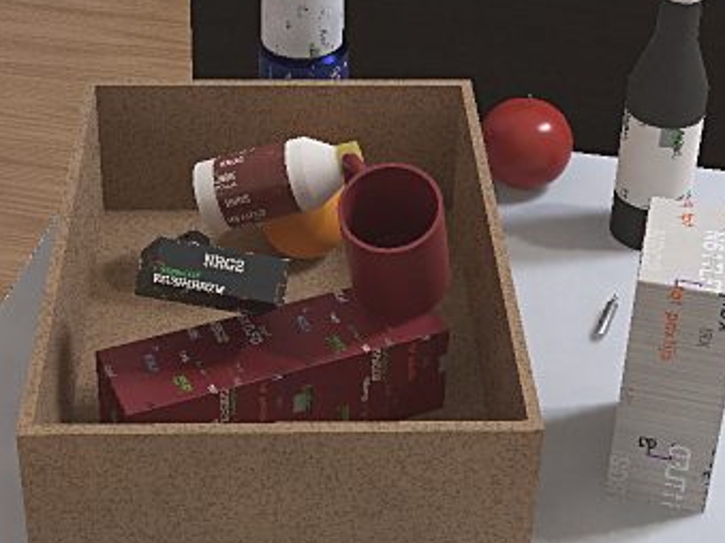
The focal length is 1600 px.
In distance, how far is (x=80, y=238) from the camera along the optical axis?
113.8cm

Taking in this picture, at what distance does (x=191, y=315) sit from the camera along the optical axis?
1190mm

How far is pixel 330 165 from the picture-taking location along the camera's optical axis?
115.6 cm

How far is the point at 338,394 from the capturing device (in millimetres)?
1065

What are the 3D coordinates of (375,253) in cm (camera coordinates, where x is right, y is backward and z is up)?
(0.8, -100.8, 1.2)

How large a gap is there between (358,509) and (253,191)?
290 mm

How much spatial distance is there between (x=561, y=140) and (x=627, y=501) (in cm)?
35.7

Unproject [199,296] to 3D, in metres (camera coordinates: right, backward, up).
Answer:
(-0.103, -1.019, -0.015)

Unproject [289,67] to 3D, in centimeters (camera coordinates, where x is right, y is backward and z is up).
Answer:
(-5.9, -128.7, 16.5)

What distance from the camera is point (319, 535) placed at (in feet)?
3.18

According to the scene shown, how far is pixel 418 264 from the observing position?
1.02 m

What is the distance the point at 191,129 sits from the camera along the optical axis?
4.110 feet

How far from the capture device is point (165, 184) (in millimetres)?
1283

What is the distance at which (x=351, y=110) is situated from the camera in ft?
4.10
